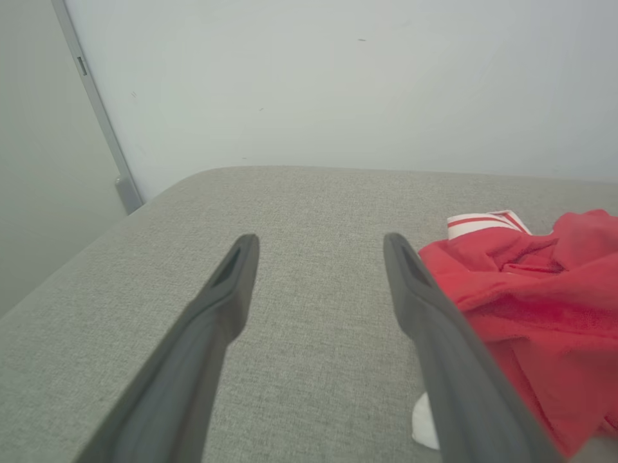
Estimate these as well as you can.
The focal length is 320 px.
- the point at <330, 213> camera range: 34.8 cm.
- larger camera distance the point at <448, 426> or the point at <616, 210>: The point at <616, 210>.
- the point at <50, 292> z distance from camera: 31.0 cm.
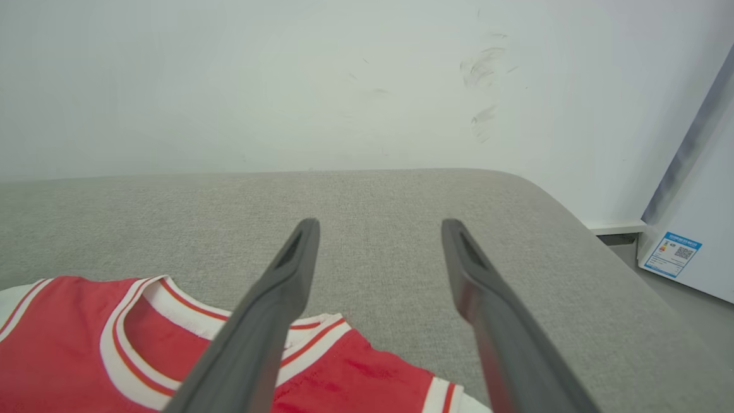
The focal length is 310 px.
- the point at <638, 131> camera range: 64.6 cm.
- larger camera distance the point at <328, 222> or the point at <617, 32>: The point at <617, 32>.
- the point at <264, 119> z distance from camera: 57.8 cm.
